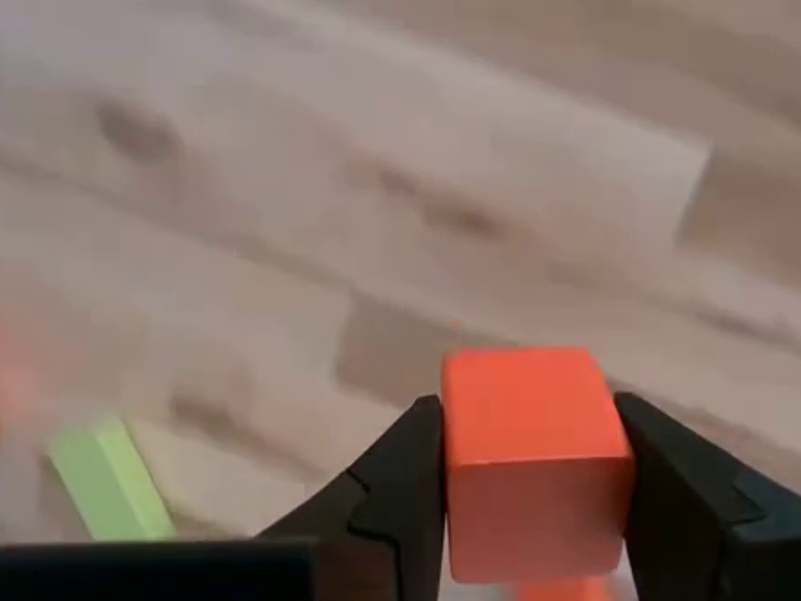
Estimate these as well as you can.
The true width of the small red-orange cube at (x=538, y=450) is 27 mm.
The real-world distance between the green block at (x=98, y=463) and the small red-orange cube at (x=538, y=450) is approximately 236 mm.
